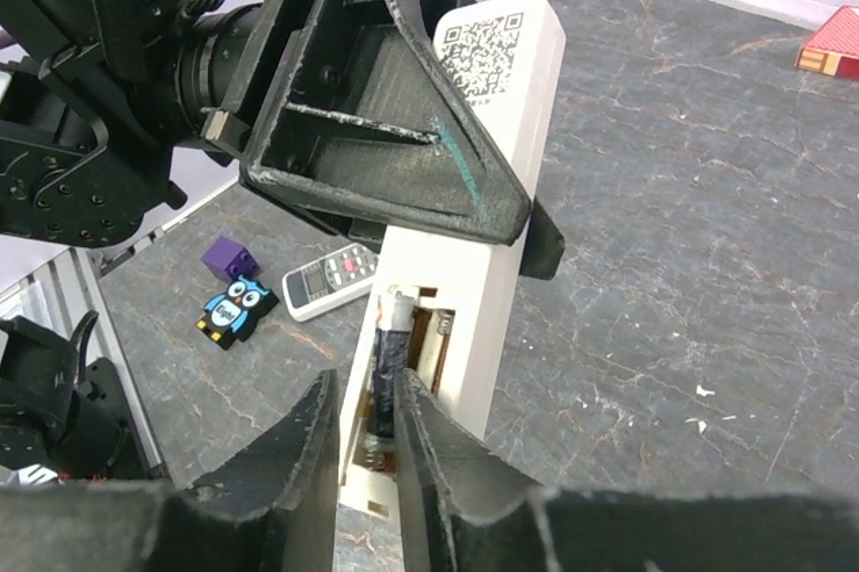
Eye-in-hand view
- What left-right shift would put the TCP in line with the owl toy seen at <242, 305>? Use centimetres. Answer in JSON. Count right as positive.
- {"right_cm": -11.9}
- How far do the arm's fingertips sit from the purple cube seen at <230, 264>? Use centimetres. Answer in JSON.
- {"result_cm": 44.0}
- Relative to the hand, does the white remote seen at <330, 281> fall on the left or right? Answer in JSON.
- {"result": "left"}
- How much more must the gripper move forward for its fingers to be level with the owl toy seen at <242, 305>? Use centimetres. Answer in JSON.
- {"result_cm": 26.7}
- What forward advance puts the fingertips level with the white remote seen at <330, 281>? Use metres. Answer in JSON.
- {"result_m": 0.273}
